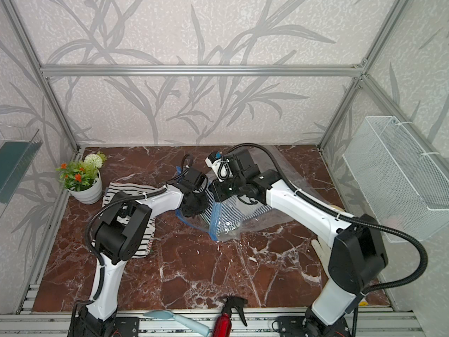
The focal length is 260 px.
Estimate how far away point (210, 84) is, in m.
1.033
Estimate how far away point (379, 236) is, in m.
0.479
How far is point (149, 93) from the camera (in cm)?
106.2
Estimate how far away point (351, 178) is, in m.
0.876
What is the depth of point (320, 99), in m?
1.090
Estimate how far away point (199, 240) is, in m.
0.932
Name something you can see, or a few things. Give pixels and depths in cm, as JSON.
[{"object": "white wire basket", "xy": [405, 189], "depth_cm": 65.6}]
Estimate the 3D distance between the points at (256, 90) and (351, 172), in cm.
46.8
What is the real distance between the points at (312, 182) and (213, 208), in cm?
52.0
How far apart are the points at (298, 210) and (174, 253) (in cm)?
50.0
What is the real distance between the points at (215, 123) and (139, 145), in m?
0.376
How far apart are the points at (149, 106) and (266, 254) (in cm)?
74.2
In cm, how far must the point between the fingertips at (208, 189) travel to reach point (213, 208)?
6.9
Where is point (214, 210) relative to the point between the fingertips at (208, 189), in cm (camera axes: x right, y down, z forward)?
1.9, 6.7, -3.2
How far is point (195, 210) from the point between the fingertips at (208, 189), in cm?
9.2
